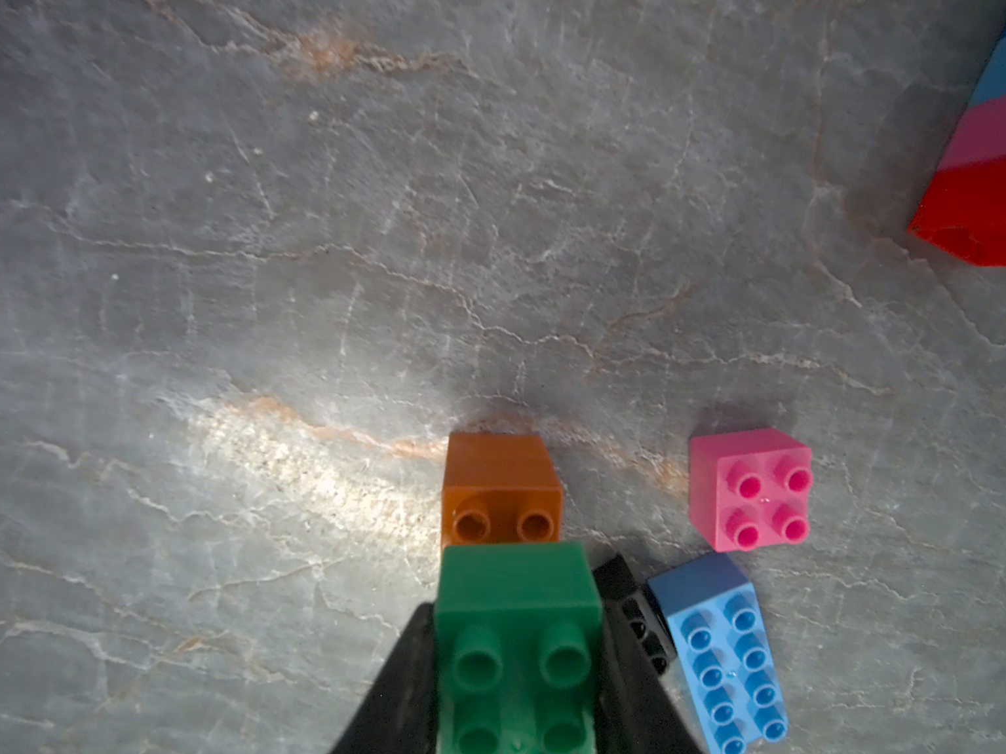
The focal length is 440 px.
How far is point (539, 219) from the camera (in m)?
0.14
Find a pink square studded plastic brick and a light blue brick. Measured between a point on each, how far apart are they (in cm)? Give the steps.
Pink square studded plastic brick: pixel (750, 468), depth: about 14.0 cm
Light blue brick: pixel (706, 596), depth: about 15.3 cm
Offset in the image plane: about 4.5 cm
Depth offset = 15.3 - 14.0 = 1.3 cm
Total distance = sqrt(offset in the image plane^2 + depth offset^2) = sqrt(4.5^2 + 1.3^2) = 4.7 cm
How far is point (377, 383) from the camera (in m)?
0.14
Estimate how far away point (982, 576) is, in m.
0.18
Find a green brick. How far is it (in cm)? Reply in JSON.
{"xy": [518, 612], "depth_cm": 8.0}
